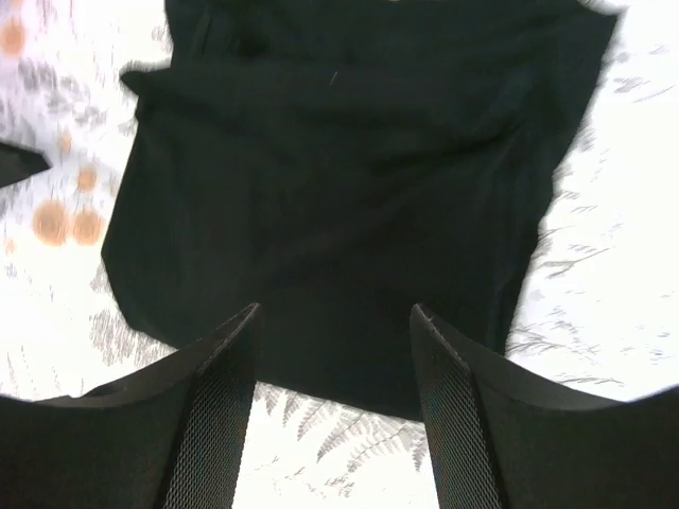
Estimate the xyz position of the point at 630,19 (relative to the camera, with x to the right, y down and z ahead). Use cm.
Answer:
(14.7, -12.1, 20.8)

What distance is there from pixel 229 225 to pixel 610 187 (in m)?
0.216

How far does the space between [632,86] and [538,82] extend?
0.046m

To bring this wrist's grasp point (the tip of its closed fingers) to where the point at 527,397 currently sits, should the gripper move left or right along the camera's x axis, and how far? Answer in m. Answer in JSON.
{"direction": "right", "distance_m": 0.033}

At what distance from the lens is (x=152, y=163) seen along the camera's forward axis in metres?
0.267

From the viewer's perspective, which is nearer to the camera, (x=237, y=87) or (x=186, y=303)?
(x=237, y=87)

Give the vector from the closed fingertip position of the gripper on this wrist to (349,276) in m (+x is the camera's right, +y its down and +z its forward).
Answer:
(0.007, -0.009, 0.102)

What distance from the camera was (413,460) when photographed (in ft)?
0.839

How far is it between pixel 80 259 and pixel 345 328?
0.232 m

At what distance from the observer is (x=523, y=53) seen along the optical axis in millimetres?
213

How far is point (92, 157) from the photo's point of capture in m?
0.324

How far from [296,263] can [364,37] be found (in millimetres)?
138

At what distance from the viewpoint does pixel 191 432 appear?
8.0cm

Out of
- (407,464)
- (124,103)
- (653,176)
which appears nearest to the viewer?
(653,176)

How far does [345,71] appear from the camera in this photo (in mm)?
211

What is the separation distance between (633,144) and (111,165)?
0.344 metres

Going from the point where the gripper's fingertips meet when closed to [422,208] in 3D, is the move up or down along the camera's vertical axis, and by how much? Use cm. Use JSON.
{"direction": "up", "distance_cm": 4.8}

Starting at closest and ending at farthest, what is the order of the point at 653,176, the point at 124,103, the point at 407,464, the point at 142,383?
the point at 142,383 → the point at 653,176 → the point at 407,464 → the point at 124,103

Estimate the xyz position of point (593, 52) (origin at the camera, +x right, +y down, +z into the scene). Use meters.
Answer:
(0.128, -0.104, 0.207)

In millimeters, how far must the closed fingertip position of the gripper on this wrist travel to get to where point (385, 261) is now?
100

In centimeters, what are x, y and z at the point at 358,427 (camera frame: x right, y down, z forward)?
(1.2, 10.8, 26.6)

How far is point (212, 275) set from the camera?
0.875 ft

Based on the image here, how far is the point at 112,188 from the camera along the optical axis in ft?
1.048

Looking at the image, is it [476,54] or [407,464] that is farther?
[407,464]

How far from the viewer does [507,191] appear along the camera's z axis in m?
0.223

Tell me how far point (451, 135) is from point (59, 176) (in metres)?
0.312

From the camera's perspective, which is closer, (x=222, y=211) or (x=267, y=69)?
(x=267, y=69)
